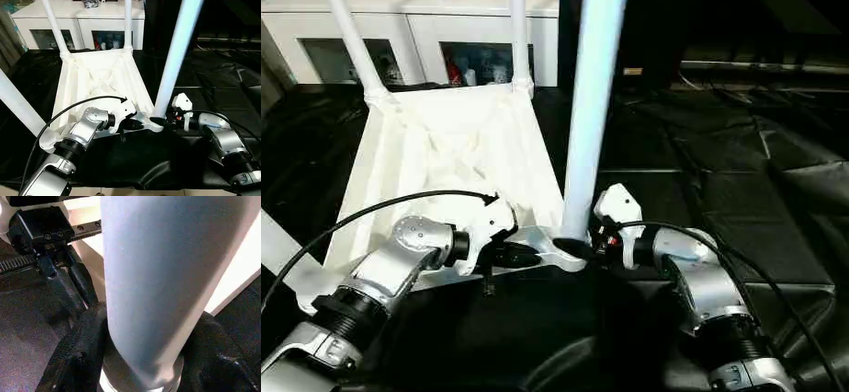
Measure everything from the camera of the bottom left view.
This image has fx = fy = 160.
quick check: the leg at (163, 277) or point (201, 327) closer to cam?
leg at (163, 277)
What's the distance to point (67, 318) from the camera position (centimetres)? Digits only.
17.9
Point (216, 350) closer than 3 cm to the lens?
No.
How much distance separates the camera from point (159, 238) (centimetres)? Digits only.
4.0
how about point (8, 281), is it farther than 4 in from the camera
Yes.
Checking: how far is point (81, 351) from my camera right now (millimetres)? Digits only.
62
